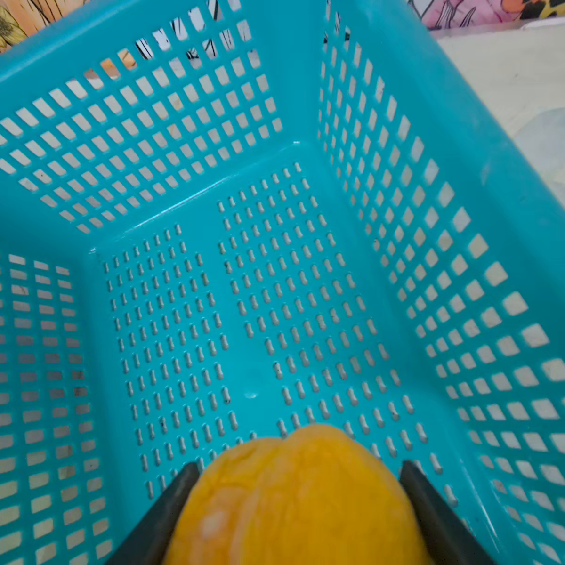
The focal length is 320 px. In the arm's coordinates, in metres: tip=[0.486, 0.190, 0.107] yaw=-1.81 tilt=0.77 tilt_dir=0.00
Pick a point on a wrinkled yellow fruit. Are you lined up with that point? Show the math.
Wrinkled yellow fruit: at (326, 509)
Where the gripper would land, going straight down: (296, 480)
Offset right in the picture: about 0.012 m
Offset up in the picture: about 0.001 m
Picture right, in the arm's axes = (cos(yaw), sin(yaw)) = (cos(-1.81), sin(-1.81)) = (-0.237, -0.972)
Picture up, in the arm's axes = (-sin(yaw), cos(yaw)) = (0.972, -0.237)
Move = offset right * picture right + offset up * picture up = 0.012 * (-0.237, -0.972) + 0.001 * (0.972, -0.237) = (-0.002, -0.012) m
Target = tip + move = (0.486, 0.190) + (-0.002, -0.012) = (0.484, 0.178) m
Distance to move = sqrt((-0.002)^2 + (-0.012)^2) = 0.012 m
Lined up (within 0.02 m)? 0.012 < 0.02, so yes
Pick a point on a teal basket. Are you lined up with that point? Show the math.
Teal basket: at (213, 228)
Where the gripper would land, going straight down: (296, 480)
Offset right in the picture: about -0.083 m
Offset up in the picture: about 0.132 m
Picture right, in the arm's axes = (cos(yaw), sin(yaw)) = (cos(-1.81), sin(-1.81)) = (-0.237, -0.972)
Picture up, in the arm's axes = (-sin(yaw), cos(yaw)) = (0.972, -0.237)
Move = offset right * picture right + offset up * picture up = -0.083 * (-0.237, -0.972) + 0.132 * (0.972, -0.237) = (0.148, 0.049) m
Target = tip + move = (0.486, 0.190) + (0.148, 0.049) = (0.634, 0.239) m
Distance to move = sqrt(0.148^2 + 0.049^2) = 0.156 m
Lined up (within 0.02 m)? 0.156 >= 0.02, so no
